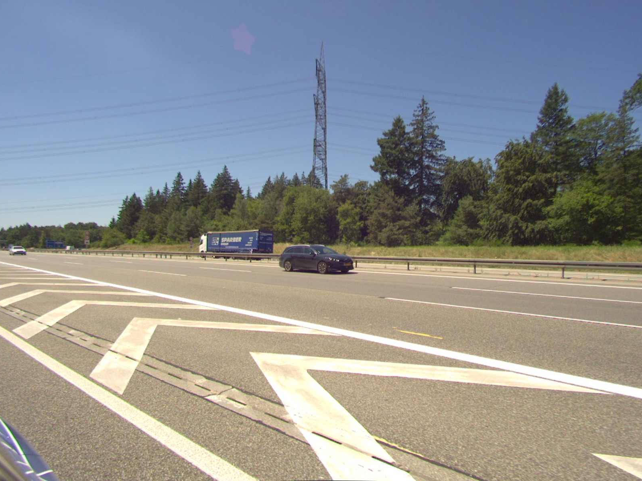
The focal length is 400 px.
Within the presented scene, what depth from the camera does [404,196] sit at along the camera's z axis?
77.3 meters

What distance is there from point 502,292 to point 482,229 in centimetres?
5488

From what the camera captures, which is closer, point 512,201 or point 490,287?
point 490,287

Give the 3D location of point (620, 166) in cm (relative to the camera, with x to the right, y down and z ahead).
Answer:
(3790, -904, 4982)

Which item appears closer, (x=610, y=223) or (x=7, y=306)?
(x=7, y=306)

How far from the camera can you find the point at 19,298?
13377 mm

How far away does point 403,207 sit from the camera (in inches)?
3068

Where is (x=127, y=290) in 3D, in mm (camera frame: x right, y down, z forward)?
(-7520, 1880, 15758)

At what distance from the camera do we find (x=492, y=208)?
62594 mm

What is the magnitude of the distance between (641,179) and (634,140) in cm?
603

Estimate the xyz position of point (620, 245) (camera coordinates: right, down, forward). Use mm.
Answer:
(35929, 649, 47297)

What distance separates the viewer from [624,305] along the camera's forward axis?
9670 mm

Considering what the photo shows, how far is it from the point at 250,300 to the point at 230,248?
158 feet

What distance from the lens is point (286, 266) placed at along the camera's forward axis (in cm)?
2204

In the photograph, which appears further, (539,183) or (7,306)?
(539,183)

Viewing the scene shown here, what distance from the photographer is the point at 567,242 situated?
59.1 metres

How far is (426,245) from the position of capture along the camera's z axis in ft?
233

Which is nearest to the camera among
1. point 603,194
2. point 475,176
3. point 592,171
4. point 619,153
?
point 619,153

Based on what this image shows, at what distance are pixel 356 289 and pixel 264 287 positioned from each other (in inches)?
149

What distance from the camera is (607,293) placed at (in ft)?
39.7

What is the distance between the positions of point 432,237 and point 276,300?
2662 inches

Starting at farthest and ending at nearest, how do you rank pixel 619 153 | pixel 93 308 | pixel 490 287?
1. pixel 619 153
2. pixel 490 287
3. pixel 93 308

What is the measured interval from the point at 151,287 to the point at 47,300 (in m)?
4.22
